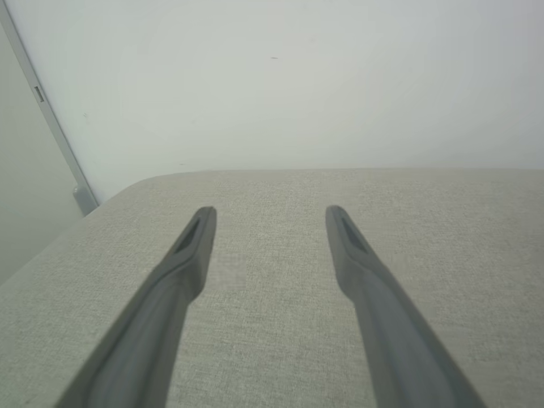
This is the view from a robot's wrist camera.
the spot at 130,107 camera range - 67cm
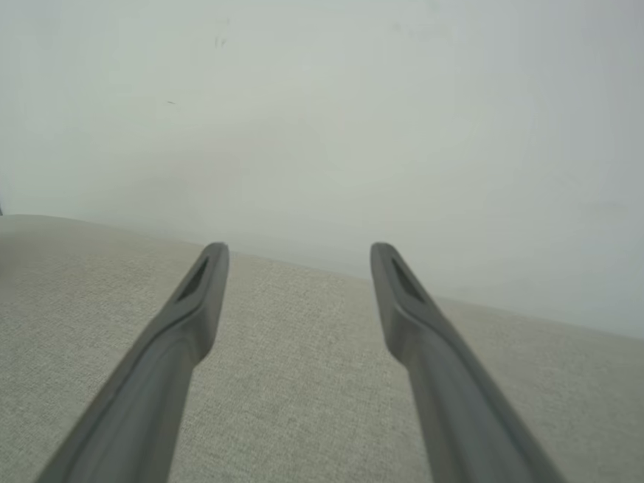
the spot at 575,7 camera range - 39cm
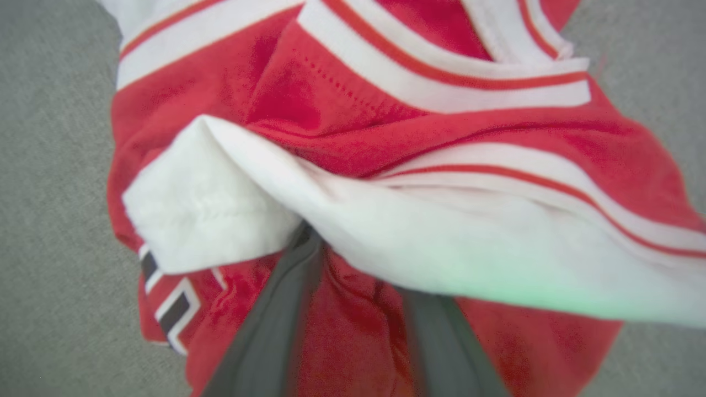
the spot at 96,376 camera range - 10cm
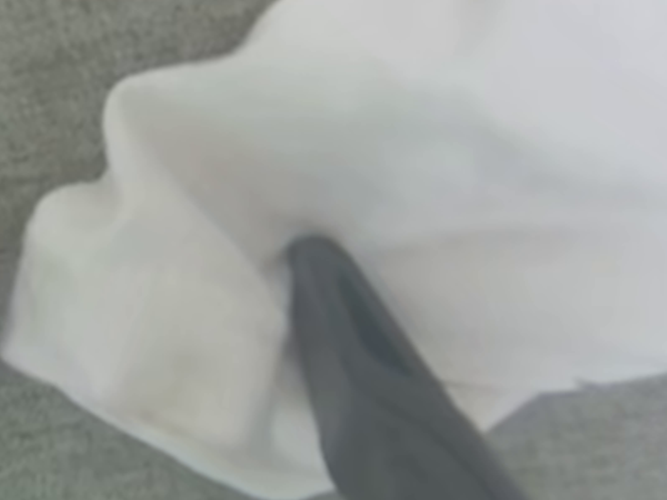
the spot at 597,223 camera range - 10cm
